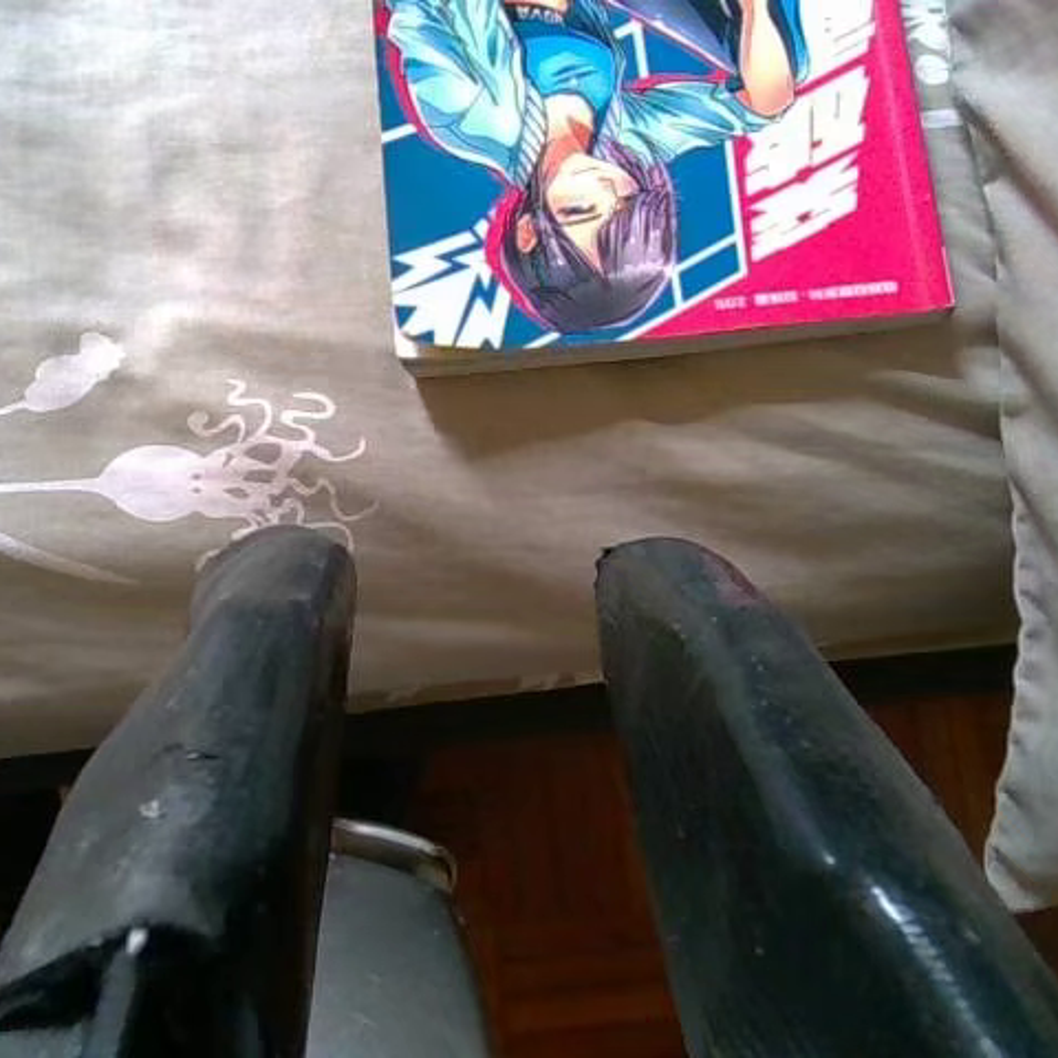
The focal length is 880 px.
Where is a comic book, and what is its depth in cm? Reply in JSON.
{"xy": [655, 157], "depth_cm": 24.4}
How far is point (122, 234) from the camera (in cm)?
25.7
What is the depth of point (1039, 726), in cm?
23.5
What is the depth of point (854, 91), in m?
0.239
